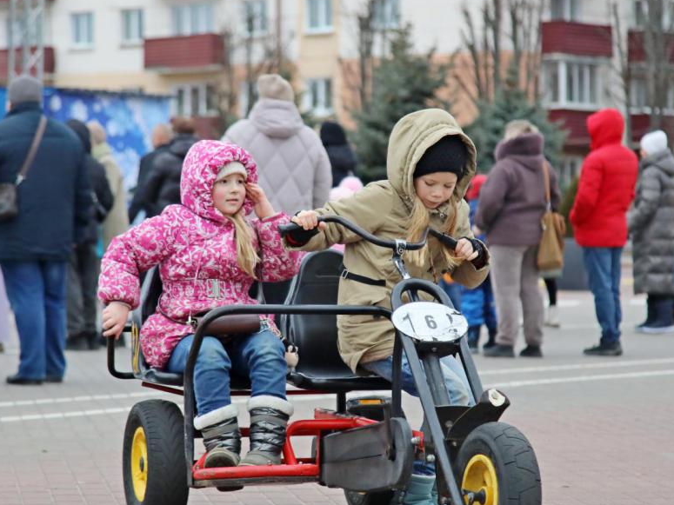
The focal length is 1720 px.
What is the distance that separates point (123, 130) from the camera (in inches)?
963

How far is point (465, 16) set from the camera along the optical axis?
51606 mm

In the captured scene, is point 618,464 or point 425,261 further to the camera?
point 618,464

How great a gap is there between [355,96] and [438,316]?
163 ft

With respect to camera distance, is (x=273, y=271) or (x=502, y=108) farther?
(x=502, y=108)

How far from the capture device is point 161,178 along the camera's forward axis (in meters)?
14.8

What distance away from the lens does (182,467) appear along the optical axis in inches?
259

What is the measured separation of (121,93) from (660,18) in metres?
35.6

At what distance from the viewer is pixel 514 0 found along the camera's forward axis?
52033mm

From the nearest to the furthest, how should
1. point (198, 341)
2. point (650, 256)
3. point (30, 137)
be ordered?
point (198, 341)
point (30, 137)
point (650, 256)

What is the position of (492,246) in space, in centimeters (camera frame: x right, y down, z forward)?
(131, -5, 1439)

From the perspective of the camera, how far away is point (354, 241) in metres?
6.68

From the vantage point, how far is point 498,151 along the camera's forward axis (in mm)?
14410

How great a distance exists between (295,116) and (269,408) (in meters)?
5.93

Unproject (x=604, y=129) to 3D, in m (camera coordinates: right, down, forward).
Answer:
(2.36, -1.08, 15.13)

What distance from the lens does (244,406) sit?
1103 cm

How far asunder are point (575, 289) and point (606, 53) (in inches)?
1343

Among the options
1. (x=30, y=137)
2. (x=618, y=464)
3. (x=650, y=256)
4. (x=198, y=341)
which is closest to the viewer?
(x=198, y=341)

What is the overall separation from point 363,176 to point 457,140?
27.9 m

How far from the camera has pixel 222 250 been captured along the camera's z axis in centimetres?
691

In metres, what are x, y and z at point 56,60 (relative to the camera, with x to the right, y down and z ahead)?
(-10.40, -7.12, 63.74)

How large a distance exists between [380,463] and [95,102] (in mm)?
18415

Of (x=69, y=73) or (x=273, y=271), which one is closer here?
(x=273, y=271)
